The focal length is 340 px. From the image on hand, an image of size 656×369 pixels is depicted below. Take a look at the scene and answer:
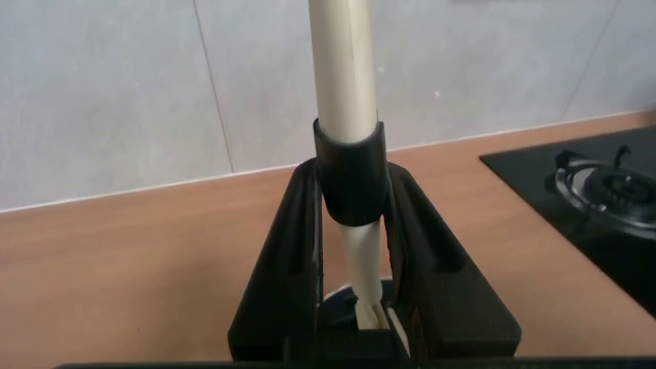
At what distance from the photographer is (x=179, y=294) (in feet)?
1.407

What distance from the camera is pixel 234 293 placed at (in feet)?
1.422

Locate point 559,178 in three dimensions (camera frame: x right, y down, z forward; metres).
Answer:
(0.416, -0.018, 0.596)

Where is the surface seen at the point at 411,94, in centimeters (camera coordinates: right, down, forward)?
(16.0, -17.8, 63.5)

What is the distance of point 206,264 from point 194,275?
0.021m

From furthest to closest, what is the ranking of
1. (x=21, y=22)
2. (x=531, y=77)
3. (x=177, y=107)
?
(x=531, y=77) → (x=177, y=107) → (x=21, y=22)

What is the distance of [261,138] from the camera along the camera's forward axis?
0.602m

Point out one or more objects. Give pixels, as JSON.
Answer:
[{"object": "knife", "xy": [343, 71]}]

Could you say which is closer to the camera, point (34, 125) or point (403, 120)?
point (34, 125)

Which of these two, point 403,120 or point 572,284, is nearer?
point 572,284

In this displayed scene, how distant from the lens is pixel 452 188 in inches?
23.71

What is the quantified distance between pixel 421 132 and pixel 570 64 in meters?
0.347

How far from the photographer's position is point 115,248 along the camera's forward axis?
0.481 m

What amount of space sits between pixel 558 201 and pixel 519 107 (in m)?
0.266

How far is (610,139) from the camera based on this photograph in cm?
72.5

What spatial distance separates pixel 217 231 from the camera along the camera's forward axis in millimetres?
513

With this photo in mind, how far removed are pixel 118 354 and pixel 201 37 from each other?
41.5 cm

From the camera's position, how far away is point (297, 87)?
56.2 centimetres
